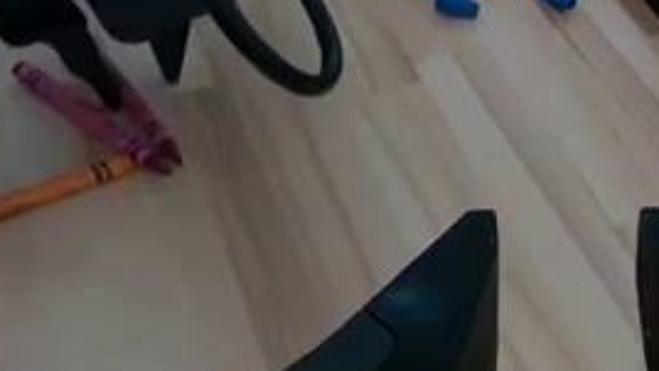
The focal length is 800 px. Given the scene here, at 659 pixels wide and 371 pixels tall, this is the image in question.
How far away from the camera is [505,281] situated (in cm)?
34.6

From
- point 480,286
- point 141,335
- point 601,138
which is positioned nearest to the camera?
point 480,286

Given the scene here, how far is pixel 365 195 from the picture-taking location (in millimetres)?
368

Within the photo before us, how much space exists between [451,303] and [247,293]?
27.1 centimetres

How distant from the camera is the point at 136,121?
38.1 centimetres

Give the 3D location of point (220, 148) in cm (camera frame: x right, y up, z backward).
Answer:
(-4.8, 1.8, -38.1)

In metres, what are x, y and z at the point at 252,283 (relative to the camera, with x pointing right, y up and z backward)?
(-0.029, -0.039, -0.344)

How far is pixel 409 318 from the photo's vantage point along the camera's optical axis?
73 mm

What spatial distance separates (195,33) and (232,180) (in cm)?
9.2

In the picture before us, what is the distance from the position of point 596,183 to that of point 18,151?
26.1 cm

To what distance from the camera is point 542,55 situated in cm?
42.0

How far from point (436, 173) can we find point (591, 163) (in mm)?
79

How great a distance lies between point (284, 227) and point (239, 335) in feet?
0.167

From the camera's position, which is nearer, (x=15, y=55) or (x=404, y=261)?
(x=404, y=261)

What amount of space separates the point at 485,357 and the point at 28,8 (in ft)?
0.918

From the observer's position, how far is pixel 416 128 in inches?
15.33

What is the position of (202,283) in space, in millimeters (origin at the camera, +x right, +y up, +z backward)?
(-49, -39, -344)

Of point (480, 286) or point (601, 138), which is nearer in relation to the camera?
point (480, 286)

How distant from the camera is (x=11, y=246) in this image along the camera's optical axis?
351 millimetres

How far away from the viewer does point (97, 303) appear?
13.34 inches

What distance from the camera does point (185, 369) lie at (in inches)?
12.75

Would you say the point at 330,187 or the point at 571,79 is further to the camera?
the point at 571,79

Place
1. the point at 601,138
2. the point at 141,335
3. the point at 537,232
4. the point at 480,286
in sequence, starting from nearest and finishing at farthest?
the point at 480,286 < the point at 141,335 < the point at 537,232 < the point at 601,138
